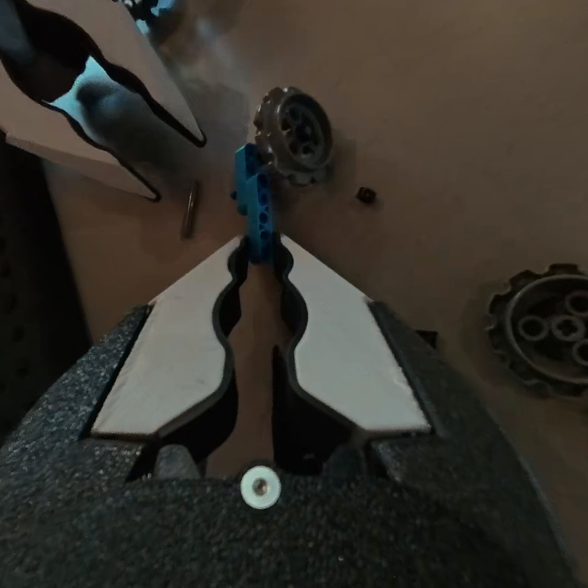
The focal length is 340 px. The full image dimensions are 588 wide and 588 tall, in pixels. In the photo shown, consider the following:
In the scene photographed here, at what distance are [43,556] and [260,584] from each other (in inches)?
1.14

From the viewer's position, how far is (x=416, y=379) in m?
0.08

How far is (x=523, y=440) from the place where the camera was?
0.385 feet

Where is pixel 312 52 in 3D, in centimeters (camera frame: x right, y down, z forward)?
(0.9, -11.9, 15.9)

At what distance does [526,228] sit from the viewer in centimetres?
12.2

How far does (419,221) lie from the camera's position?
0.14 metres

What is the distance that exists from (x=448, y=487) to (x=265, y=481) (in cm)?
3.0

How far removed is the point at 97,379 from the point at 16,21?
17.9cm

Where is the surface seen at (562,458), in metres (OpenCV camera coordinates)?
(0.080, 0.049, 0.114)

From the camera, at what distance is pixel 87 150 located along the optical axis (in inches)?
5.32

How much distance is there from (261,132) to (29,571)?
133mm

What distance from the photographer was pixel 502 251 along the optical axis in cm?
12.4

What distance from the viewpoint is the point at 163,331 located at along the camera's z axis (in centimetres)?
8.3

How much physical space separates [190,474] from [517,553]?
49 millimetres

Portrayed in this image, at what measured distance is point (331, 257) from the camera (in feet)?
0.48

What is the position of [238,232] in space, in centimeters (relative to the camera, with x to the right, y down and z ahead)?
(-2.8, -3.1, 16.3)

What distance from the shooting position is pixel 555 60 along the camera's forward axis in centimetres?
12.4
